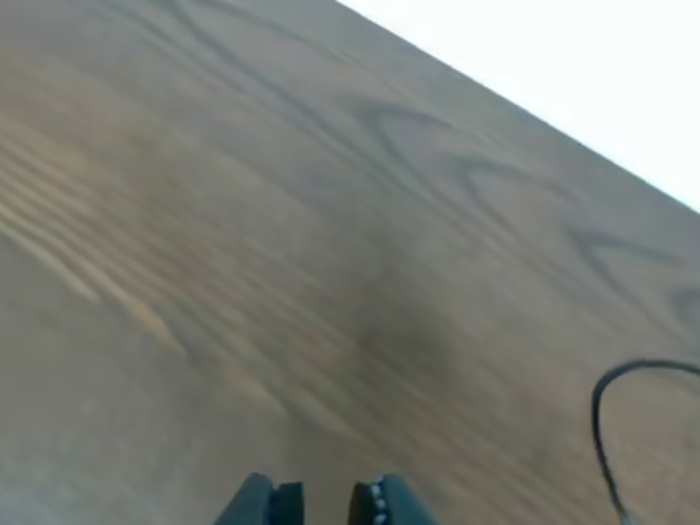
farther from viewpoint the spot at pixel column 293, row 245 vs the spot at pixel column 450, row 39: The spot at pixel column 450, row 39.
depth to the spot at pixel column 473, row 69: 58.7 cm.
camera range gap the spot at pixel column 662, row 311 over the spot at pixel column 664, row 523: 8.9 cm.
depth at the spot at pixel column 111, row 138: 45.1 cm.
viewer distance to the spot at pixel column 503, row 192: 53.0 cm.
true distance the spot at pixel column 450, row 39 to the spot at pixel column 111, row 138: 30.1 cm.
